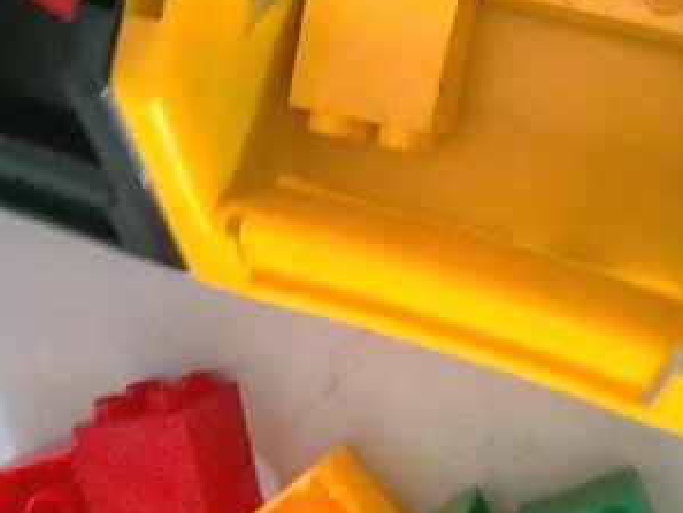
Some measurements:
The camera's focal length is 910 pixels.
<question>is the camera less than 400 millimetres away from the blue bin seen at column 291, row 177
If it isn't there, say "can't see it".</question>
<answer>can't see it</answer>
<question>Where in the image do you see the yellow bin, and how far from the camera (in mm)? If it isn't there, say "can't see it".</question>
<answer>column 426, row 270, 179 millimetres</answer>
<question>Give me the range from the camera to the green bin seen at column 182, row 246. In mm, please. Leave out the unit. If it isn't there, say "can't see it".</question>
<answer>can't see it</answer>
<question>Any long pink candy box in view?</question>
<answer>nope</answer>
